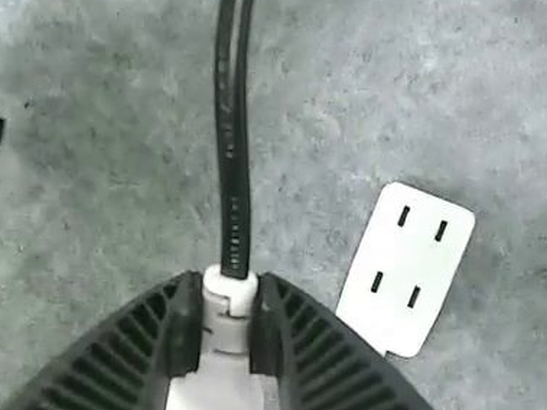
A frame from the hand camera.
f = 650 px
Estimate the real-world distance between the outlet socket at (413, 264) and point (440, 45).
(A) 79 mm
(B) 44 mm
(A)
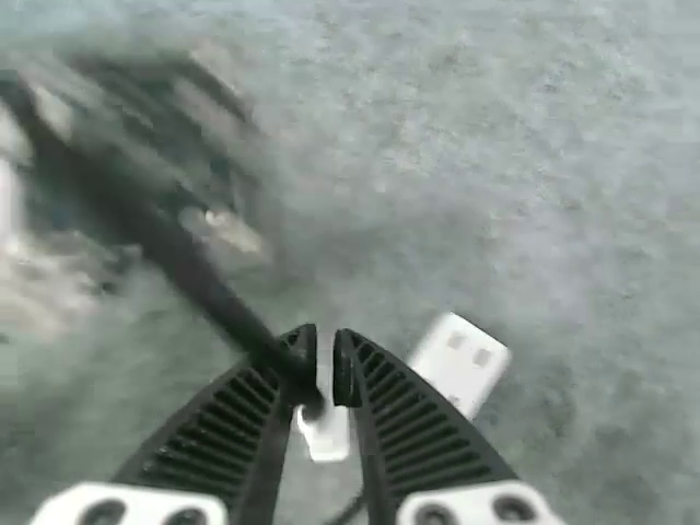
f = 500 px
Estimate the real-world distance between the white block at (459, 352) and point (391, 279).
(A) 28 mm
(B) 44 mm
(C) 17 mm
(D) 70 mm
(B)
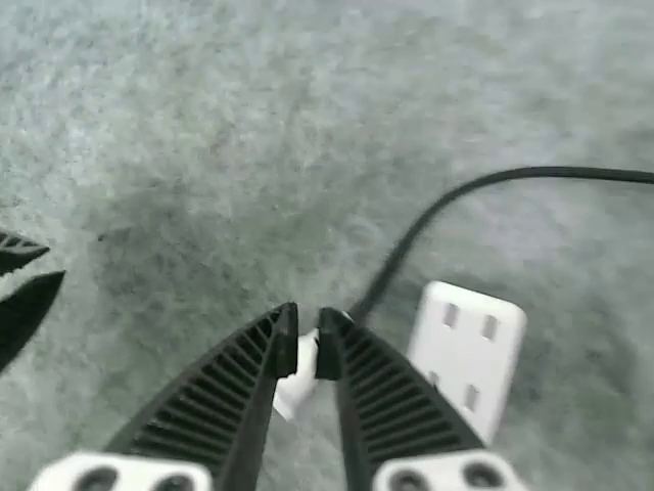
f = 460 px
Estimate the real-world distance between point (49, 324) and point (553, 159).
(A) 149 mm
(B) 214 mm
(B)
